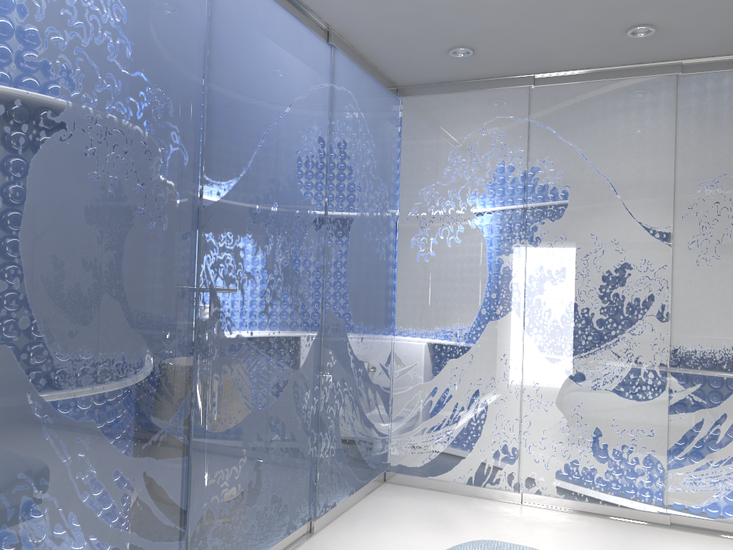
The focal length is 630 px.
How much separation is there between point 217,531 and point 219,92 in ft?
5.99

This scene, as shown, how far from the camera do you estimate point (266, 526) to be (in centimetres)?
303

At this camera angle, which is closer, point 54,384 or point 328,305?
point 54,384

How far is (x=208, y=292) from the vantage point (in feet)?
8.44

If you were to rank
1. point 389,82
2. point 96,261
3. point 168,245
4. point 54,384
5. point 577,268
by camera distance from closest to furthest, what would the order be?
point 54,384 → point 96,261 → point 168,245 → point 577,268 → point 389,82

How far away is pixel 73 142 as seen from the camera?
1969 millimetres

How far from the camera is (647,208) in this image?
3819mm

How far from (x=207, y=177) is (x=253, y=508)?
1519 mm

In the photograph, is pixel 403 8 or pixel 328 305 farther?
pixel 328 305

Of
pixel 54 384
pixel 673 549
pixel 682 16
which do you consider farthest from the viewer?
pixel 673 549

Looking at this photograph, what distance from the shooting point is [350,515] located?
12.3ft

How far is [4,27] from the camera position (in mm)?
1747

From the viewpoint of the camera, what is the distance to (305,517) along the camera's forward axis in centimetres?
339

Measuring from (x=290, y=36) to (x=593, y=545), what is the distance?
10.1 feet

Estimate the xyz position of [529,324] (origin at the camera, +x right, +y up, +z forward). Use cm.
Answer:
(104, -32, 407)

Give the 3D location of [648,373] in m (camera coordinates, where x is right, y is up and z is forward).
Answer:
(1.69, -0.59, 3.79)

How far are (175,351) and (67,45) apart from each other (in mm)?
1122

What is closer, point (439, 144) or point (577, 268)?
point (577, 268)

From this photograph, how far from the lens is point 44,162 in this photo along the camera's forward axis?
6.15ft

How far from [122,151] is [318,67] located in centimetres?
154

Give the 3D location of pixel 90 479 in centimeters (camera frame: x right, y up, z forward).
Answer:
(-90, -66, 207)

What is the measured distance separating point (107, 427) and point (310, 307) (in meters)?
1.42

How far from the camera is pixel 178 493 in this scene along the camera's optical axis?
247 cm
